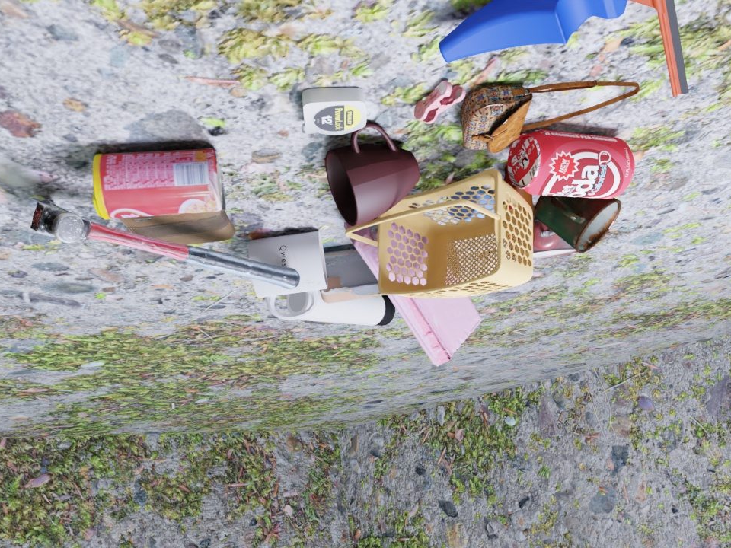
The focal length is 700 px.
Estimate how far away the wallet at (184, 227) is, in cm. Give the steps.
Edges: (131, 232), (232, 224)
True size ≈ 12.6 cm
Size in pixels = sqrt((232 - 131)^2 + (232 - 224)^2) = 101 px
Distance = focal length * true size / size in pixels = 700 * 12.6 / 101 = 87.3 cm
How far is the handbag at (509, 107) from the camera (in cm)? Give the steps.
Edges: (466, 97), (637, 92)
True size ≈ 18.1 cm
Size in pixels = sqrt((637 - 466)^2 + (97 - 92)^2) = 171 px
Distance = focal length * true size / size in pixels = 700 * 18.1 / 171 = 74.1 cm
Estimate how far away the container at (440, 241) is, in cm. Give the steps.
Edges: (376, 274), (534, 221)
True size ≈ 19.7 cm
Size in pixels = sqrt((534 - 376)^2 + (274 - 221)^2) = 167 px
Distance = focal length * true size / size in pixels = 700 * 19.7 / 167 = 82.6 cm
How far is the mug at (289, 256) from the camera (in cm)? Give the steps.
Edges: (287, 234), (287, 320)
True size ≈ 12.1 cm
Size in pixels = 320 - 234 = 86 px
Distance = focal length * true size / size in pixels = 700 * 12.1 / 86 = 98.5 cm
